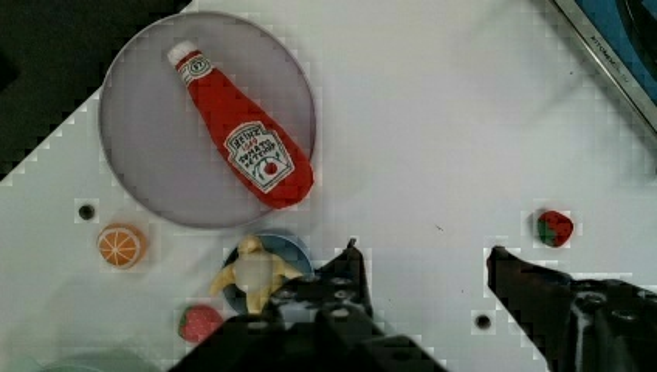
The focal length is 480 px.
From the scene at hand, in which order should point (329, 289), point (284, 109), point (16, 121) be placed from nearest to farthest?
point (329, 289), point (284, 109), point (16, 121)

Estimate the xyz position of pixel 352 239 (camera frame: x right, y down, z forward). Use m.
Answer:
(0.020, 0.069, 0.546)

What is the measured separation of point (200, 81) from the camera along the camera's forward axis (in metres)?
0.487

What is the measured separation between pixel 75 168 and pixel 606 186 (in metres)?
0.608

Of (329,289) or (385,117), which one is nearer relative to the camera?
(329,289)

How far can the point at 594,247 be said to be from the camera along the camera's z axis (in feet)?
1.796

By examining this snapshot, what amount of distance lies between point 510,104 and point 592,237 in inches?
7.06

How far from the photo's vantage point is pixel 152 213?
535 millimetres

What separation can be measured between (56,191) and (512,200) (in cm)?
52.1

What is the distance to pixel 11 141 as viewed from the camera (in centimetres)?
119.3

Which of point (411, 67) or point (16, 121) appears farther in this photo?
point (16, 121)

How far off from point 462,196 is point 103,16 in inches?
40.83

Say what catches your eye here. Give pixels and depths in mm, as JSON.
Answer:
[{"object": "ketchup", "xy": [244, 135], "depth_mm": 470}, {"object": "round greyish-lilac plate", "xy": [146, 163], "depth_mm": 537}]

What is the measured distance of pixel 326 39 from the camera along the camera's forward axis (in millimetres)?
540

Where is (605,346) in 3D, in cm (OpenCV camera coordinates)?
(6.2, 3.9, 11.0)

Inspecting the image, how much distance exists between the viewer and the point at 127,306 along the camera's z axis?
1.807ft

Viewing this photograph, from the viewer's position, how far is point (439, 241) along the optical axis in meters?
0.547

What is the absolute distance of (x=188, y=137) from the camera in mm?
537
